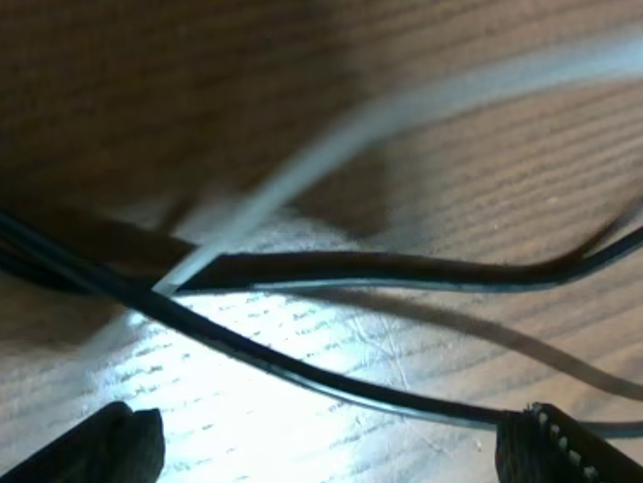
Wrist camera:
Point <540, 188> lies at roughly 13 centimetres from the camera.
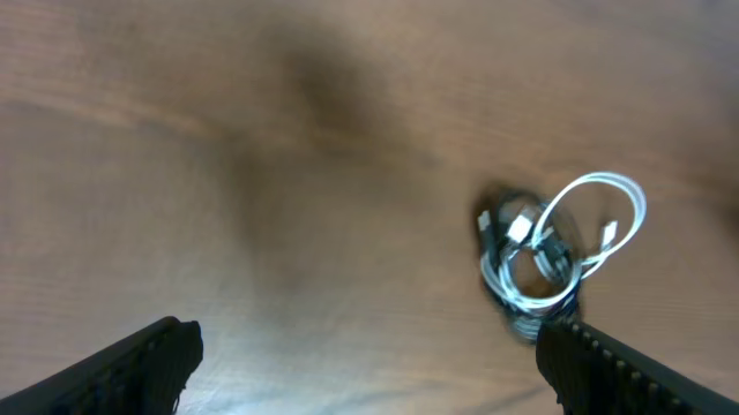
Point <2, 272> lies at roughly 24 centimetres from the camera.
